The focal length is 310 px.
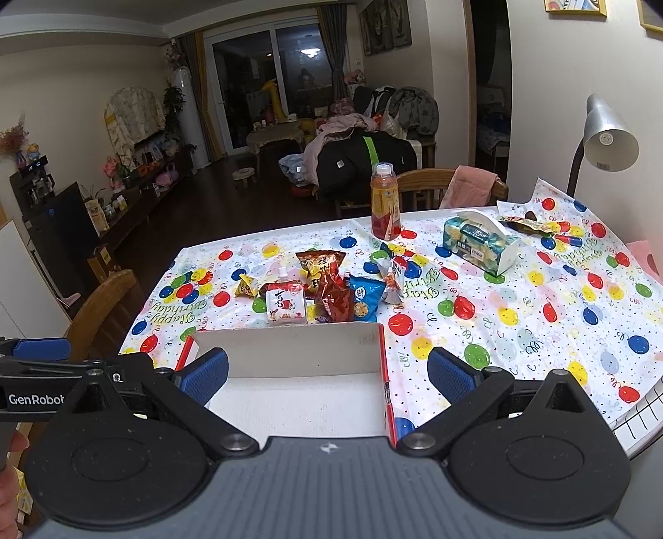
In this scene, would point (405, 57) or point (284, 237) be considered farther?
point (405, 57)

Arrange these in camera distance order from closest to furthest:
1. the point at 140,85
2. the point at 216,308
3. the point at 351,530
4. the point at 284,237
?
the point at 351,530
the point at 216,308
the point at 284,237
the point at 140,85

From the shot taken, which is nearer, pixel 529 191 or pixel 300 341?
pixel 300 341

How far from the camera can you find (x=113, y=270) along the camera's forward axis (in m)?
2.12

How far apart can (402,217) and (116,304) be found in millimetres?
869

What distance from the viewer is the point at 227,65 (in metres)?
3.96

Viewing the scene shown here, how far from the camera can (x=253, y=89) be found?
4.26m

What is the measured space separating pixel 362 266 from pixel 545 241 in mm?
492

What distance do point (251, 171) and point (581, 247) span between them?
336.8 centimetres

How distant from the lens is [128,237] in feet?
9.20

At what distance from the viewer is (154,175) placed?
3273mm

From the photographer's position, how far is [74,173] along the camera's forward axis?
6.833 ft

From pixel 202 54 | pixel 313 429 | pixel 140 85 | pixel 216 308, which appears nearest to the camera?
pixel 313 429

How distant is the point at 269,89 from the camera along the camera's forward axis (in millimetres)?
4260

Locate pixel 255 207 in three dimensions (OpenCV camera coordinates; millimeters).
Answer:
(-693, -655, 2838)

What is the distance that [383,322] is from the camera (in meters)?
0.54

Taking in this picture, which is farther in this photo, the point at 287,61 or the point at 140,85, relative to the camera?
the point at 287,61

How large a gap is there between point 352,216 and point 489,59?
3.95 meters

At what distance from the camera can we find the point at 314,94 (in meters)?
4.40

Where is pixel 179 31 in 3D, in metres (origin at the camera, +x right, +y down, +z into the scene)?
(-2.220, -3.659, 3.138)

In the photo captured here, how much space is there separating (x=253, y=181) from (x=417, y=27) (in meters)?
2.44

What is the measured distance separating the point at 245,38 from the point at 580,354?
541.2cm

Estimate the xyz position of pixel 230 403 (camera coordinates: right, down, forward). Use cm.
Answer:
(-15.3, 19.8, 43.8)
